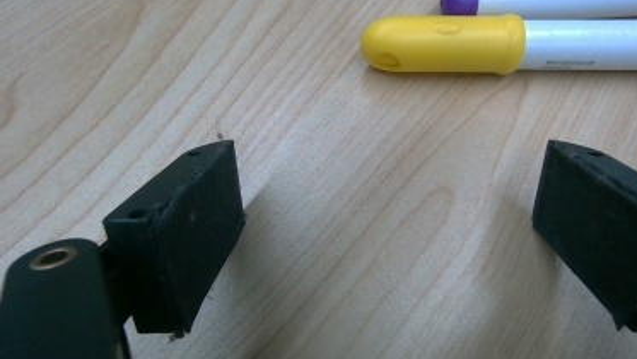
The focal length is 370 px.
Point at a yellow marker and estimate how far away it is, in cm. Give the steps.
Pixel: (443, 45)
Edges: (542, 21), (542, 69)
Apparent span = 69 - 21 = 48 px
Actual span: about 1.4 cm
Depth = focal length * actual span / apparent span = 370 * 1.4 / 48 = 10.8 cm
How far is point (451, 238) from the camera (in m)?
0.097
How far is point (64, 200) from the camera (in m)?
0.101
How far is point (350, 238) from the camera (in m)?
0.097
